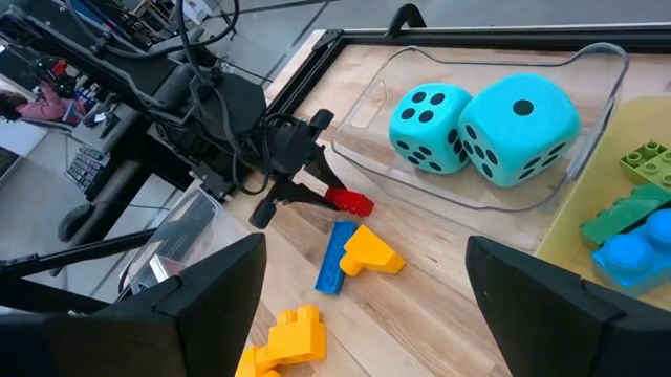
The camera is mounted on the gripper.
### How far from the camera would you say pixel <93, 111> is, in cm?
114.3 centimeters

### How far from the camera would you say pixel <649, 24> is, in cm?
36.5 centimeters

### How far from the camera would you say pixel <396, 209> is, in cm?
44.1 centimeters

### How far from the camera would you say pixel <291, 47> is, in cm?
304.0 centimeters

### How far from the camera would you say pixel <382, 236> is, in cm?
43.4 centimeters

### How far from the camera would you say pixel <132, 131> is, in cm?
94.1 centimeters

